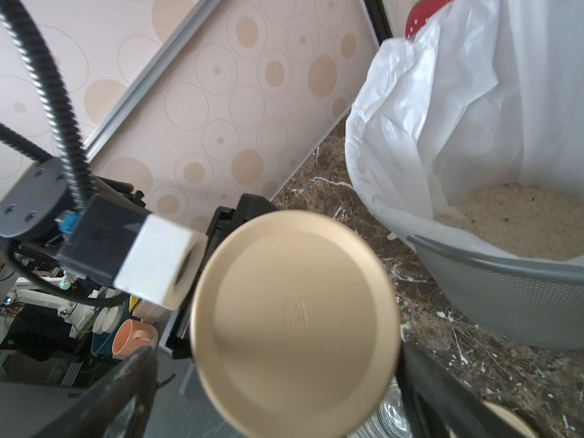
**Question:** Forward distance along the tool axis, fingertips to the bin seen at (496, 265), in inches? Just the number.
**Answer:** 1.5

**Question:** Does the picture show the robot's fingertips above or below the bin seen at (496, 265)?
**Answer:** below

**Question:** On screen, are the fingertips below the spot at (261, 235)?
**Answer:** yes

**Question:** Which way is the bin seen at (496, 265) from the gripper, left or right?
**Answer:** right

